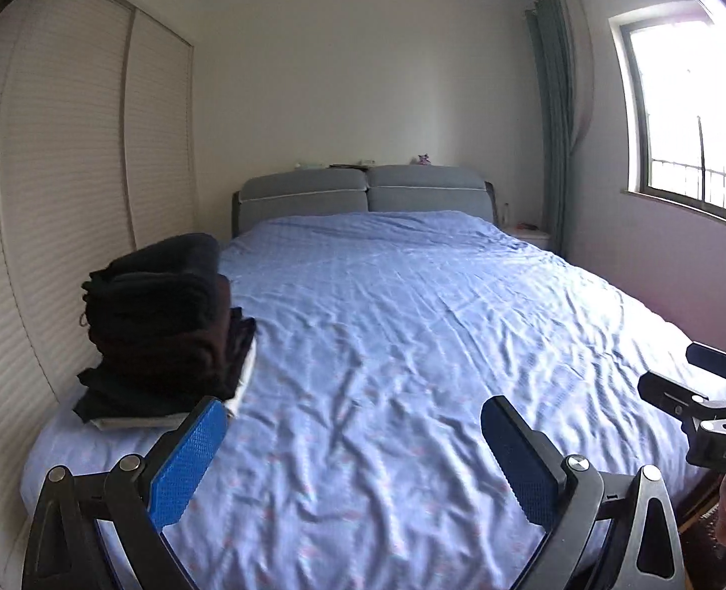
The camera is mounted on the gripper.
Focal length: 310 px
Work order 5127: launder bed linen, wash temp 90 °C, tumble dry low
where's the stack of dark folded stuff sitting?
It's on the left side of the bed, near the wardrobe doors.
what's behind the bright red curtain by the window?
The curtain by the window isn't red, it's a grey-green colour, and only the wall shows behind it.
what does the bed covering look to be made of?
thin woven fabric, maybe cotton
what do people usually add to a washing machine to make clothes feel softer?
fabric softener
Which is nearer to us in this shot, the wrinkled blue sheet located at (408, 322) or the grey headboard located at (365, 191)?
wrinkled blue sheet
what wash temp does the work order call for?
90 °C
